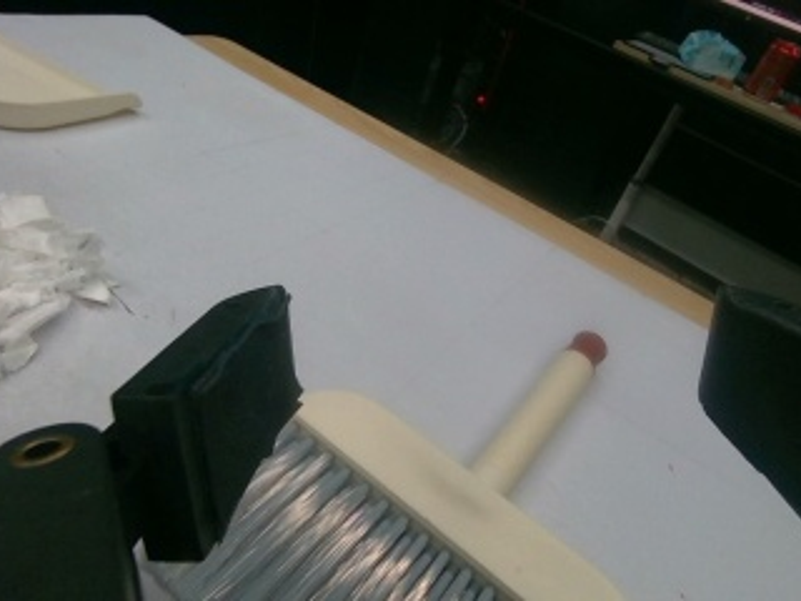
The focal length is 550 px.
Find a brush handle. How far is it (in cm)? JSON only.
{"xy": [501, 464], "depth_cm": 24.8}
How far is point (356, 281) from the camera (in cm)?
33.2
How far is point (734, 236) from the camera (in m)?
1.558
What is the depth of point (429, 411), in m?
0.269
